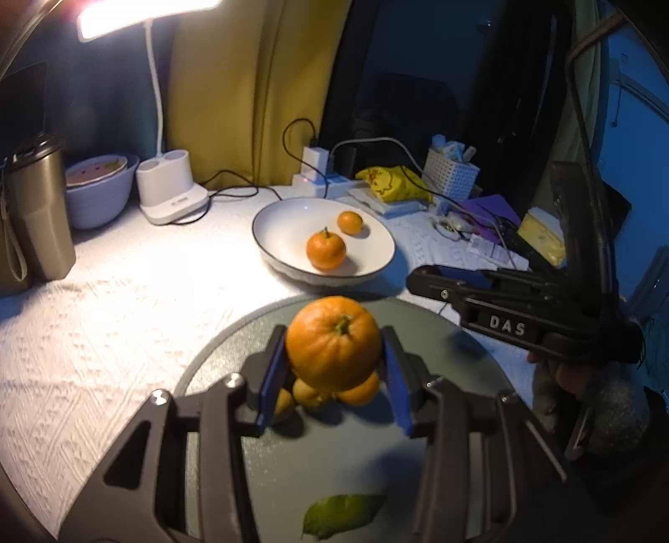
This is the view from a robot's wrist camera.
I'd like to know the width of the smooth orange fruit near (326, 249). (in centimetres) Around 4.1 cm across.
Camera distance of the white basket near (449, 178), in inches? About 18.8 in from the camera.
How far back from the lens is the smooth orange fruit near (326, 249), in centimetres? Depth: 26.8 cm.
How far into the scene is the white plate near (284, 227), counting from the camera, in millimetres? 334 mm.
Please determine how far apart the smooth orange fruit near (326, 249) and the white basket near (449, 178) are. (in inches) Somewhere around 14.7 in.
